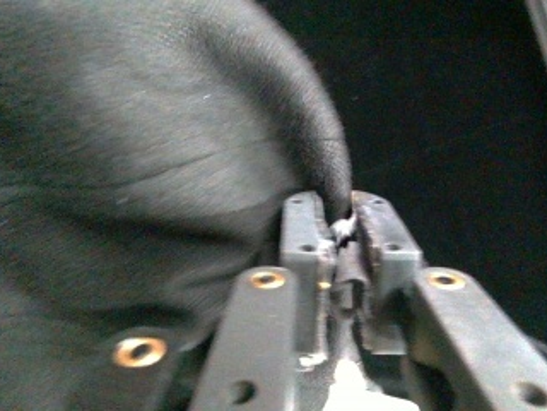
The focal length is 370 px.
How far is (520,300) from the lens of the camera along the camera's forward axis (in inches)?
44.17

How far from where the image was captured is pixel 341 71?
51.08 inches

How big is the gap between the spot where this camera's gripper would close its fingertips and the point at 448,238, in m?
1.243

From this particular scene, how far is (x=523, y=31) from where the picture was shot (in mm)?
960

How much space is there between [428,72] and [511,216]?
1.699 ft

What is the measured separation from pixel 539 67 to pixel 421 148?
387 mm

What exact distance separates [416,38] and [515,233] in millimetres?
683

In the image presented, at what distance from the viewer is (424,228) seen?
125.2 centimetres

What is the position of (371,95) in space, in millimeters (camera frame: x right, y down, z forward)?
(340, -380, 1255)

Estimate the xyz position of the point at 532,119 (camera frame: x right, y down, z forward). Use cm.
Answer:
(73.5, -24.6, 99.2)

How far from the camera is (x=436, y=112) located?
114.7cm

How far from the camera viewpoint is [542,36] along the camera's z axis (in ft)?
3.016

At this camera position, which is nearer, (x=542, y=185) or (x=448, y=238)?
(x=542, y=185)

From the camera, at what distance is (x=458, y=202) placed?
3.821ft

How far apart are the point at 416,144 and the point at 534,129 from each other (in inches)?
13.35

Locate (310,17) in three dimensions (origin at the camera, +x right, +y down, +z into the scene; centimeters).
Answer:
(13.3, -66.9, 131.5)

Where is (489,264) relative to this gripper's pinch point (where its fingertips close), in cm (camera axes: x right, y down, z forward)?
(68.5, 18.5, 103.8)

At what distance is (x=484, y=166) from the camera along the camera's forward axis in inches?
43.19

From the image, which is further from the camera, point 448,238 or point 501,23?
point 448,238

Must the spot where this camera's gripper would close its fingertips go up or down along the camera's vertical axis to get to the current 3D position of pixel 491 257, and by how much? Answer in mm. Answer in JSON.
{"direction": "down", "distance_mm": 161}

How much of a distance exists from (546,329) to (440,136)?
69.9cm

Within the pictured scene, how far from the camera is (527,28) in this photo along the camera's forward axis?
95.3 cm

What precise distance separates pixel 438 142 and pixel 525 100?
26.6 centimetres
